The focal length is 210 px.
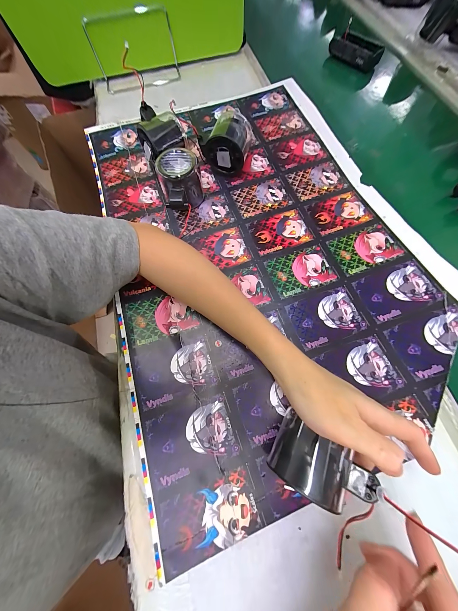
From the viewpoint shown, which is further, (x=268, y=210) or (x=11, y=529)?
(x=268, y=210)

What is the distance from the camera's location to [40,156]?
4.368 ft

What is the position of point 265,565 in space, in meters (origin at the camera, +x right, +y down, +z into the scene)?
(0.030, 0.218, 0.172)

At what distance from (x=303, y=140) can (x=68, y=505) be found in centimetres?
53.9

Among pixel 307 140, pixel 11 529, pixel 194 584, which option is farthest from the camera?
pixel 307 140

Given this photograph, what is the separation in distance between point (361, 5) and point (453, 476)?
3.235 ft

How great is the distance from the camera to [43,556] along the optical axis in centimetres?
15.6

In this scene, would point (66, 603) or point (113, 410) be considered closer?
point (113, 410)

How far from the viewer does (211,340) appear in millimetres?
239

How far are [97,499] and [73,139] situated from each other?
116.8 centimetres

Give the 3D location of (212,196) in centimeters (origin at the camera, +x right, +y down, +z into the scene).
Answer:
(-2.6, -16.6, 31.4)

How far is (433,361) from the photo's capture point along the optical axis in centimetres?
21.6

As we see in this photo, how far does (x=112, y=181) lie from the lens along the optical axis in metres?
0.33

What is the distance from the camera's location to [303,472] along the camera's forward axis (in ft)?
0.50

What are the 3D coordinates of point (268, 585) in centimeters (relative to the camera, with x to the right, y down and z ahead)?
(3.2, 22.9, 16.8)

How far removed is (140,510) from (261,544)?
0.11 m

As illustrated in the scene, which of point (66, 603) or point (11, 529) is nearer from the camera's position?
point (11, 529)

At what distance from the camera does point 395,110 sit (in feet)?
1.68

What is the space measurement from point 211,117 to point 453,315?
1.531 feet

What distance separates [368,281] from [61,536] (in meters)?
0.39

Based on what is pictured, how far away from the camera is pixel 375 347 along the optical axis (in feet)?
0.75

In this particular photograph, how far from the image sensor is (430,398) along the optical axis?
0.21 metres

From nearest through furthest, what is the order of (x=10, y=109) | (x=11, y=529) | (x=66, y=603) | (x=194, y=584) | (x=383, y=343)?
(x=11, y=529)
(x=194, y=584)
(x=383, y=343)
(x=66, y=603)
(x=10, y=109)
